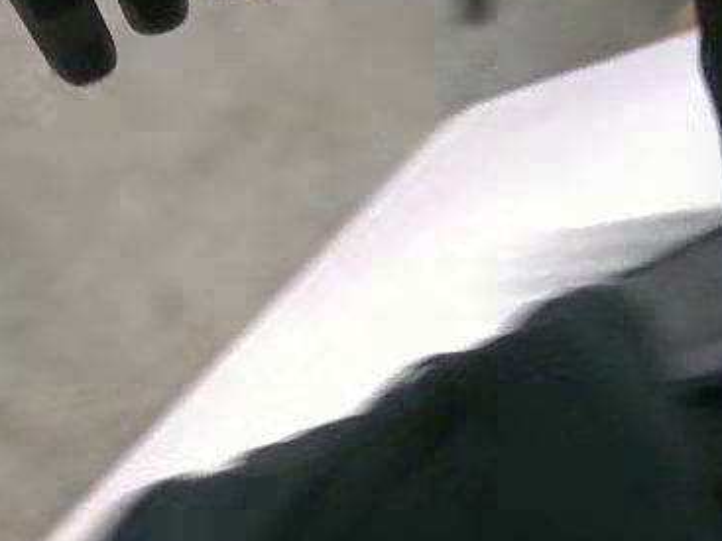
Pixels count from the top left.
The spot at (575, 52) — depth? It's about 114.9 cm away.
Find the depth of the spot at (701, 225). Close to 43.3 cm.
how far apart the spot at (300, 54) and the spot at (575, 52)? My estimate is 50.1 cm.
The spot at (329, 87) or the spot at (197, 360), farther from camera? The spot at (329, 87) is further away.
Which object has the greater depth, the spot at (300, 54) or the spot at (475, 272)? The farther one is the spot at (300, 54).
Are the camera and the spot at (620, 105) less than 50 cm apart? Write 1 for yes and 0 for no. 0
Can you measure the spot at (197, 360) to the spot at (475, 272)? Roughly 32.1 cm in a straight line.
